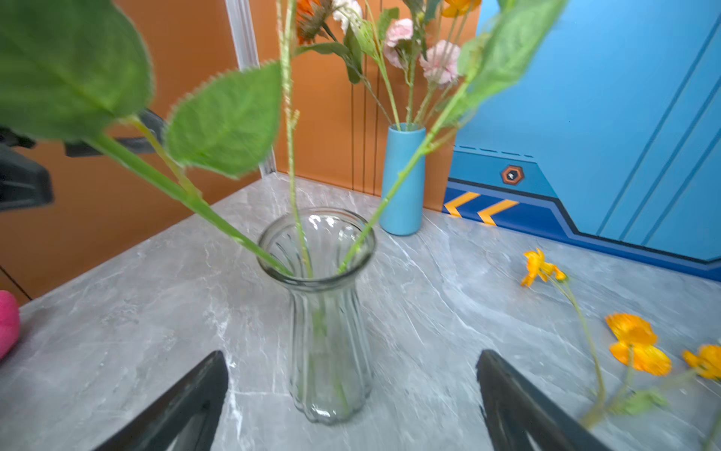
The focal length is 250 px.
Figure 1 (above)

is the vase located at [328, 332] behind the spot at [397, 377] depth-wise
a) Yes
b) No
b
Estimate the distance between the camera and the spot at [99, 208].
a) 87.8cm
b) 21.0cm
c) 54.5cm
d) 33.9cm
c
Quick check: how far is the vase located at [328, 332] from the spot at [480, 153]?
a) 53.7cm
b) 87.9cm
a
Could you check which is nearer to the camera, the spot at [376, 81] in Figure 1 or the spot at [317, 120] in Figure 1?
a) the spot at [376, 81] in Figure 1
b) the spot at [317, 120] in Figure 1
a
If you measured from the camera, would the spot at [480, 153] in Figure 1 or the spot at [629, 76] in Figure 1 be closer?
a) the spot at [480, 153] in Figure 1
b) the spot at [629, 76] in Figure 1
b
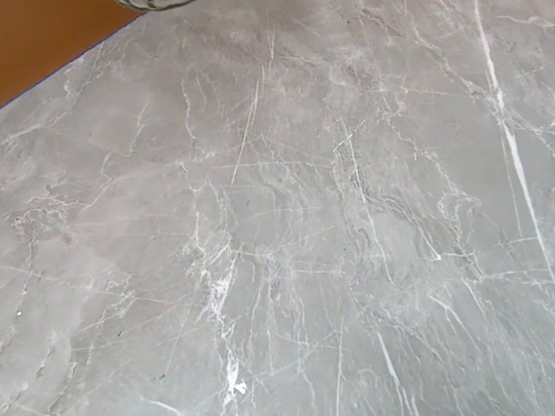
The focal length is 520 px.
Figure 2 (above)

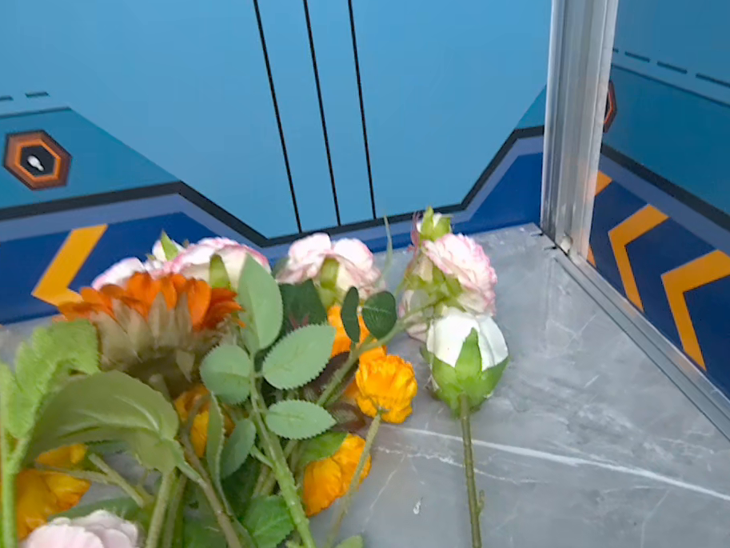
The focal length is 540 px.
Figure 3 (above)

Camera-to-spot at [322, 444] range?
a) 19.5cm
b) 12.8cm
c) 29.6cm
c
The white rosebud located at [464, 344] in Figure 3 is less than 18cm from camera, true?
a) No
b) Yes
a
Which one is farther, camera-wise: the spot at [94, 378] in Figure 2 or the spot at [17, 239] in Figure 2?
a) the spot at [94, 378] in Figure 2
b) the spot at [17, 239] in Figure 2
b
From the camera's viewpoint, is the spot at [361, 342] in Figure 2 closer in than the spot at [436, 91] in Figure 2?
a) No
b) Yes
b
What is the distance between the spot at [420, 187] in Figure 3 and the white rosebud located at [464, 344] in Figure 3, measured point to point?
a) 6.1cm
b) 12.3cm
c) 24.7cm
c
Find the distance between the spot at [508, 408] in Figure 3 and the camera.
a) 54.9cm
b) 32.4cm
b
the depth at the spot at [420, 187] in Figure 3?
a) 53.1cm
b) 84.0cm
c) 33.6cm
a
